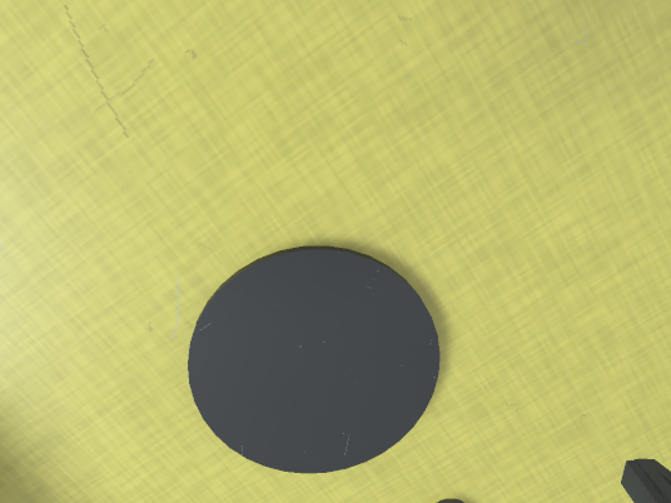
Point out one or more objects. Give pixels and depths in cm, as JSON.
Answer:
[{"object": "coaster", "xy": [313, 359], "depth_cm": 21.2}]

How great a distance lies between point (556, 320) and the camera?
0.22m

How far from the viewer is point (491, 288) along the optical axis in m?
0.21

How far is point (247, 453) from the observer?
0.22m

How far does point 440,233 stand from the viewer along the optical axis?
20.7cm

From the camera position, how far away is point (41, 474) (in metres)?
0.22

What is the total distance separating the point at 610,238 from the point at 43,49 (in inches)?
7.21

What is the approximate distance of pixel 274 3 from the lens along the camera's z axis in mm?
180

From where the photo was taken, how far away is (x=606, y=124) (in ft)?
0.66

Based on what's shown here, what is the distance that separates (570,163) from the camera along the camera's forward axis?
204 mm

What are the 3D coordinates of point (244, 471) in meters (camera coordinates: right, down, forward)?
(-0.033, 0.080, 0.228)

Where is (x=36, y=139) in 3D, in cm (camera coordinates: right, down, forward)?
(-8.8, -3.3, 18.4)

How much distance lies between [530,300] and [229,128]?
0.11 meters

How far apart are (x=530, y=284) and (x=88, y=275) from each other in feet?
0.47

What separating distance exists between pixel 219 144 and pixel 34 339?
0.294 feet
